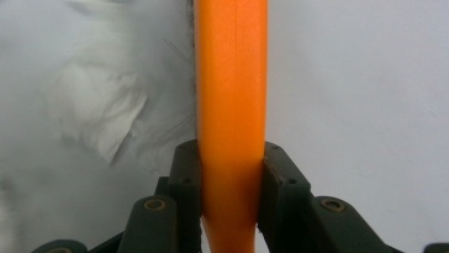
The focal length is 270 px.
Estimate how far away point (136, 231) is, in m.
0.06
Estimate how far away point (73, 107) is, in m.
0.14
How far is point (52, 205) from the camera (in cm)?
14.3
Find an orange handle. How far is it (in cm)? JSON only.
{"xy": [231, 20], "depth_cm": 7.8}
